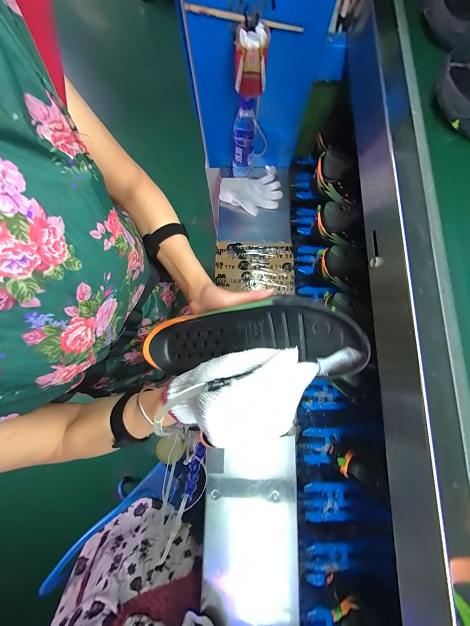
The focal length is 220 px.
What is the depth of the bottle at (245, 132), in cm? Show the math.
Edges: (244, 98), (243, 176)
Physical size: about 22.6 cm
Size in the image = sqrt((244 - 243)^2 + (176 - 98)^2) = 78 px
Distance from the camera = focal length * physical size / size in the image = 220 * 22.6 / 78 = 63.7 cm
